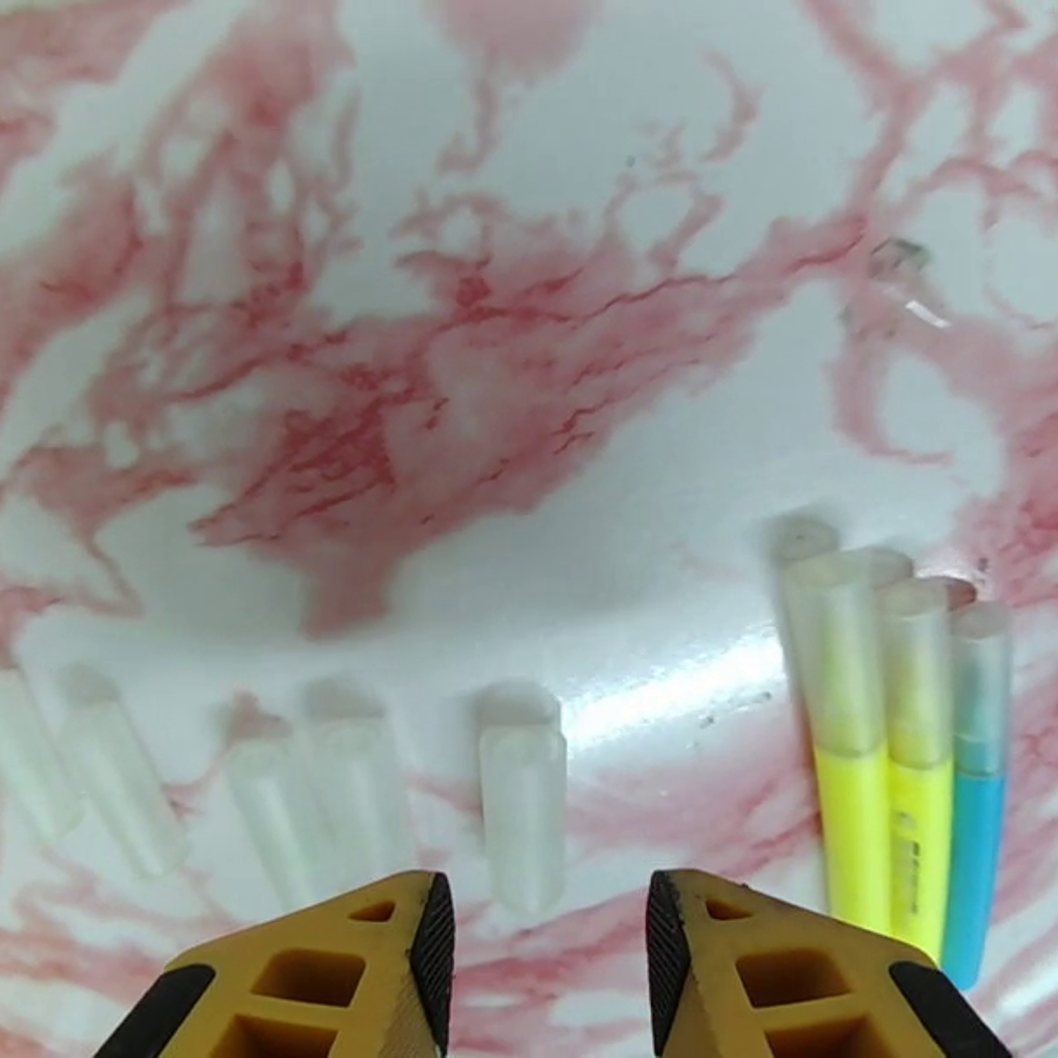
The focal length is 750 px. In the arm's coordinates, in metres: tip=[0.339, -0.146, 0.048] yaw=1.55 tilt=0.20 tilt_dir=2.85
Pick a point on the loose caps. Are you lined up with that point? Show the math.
Loose caps: pixel (331, 790)
Going straight down, the gripper lands at: (551, 737)
Gap right in the picture: about -0.043 m
Gap up in the picture: about -0.013 m
Picture right, in the arm's axes = (cos(yaw), sin(yaw)) = (cos(1.55), sin(1.55)) = (0.021, 1.000)
Picture up, in the arm's axes = (-sin(yaw), cos(yaw)) = (-1.000, 0.021)
Move = gap right * picture right + gap up * picture up = -0.043 * (0.021, 1.000) + (-0.013) * (-1.000, 0.021) = (0.012, -0.043) m
New position = tip + move = (0.339, -0.146) + (0.012, -0.043) = (0.351, -0.189) m
Distance to move = sqrt(0.012^2 + (-0.043)^2) = 0.045 m
Lined up (within 0.02 m)? 0.045 >= 0.02, so no
